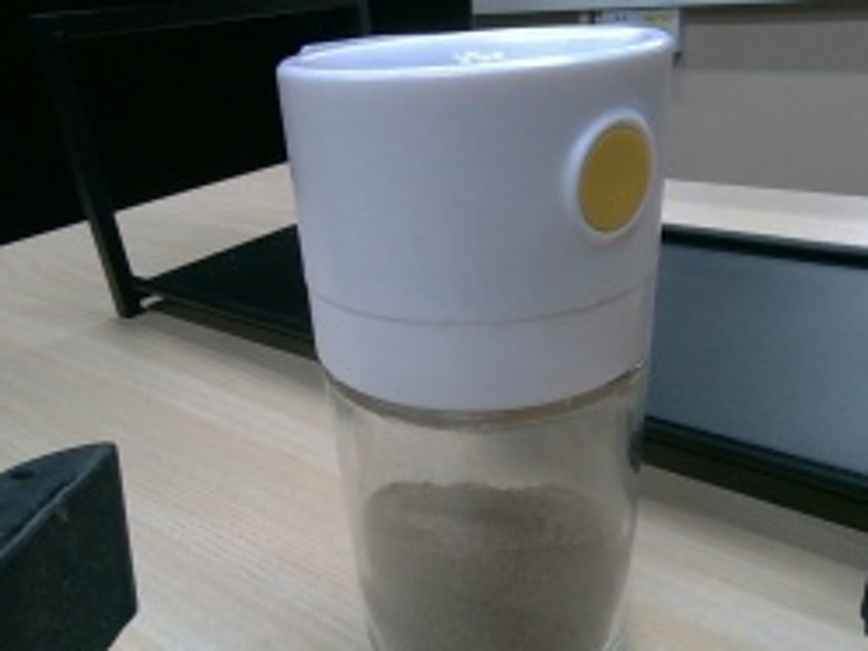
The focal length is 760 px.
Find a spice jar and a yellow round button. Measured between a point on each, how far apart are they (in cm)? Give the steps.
Spice jar: at (470, 138), depth: about 10.0 cm
Yellow round button: at (617, 162), depth: about 10.4 cm
Difference across the image: about 2.1 cm
Depth difference = 10.4 - 10.0 = 0.4 cm
Total distance = sqrt(difference across the image^2 + depth difference^2) = sqrt(2.1^2 + 0.4^2) = 2.1 cm
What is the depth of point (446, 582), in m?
0.146
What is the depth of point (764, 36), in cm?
145.7
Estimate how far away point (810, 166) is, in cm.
151.1
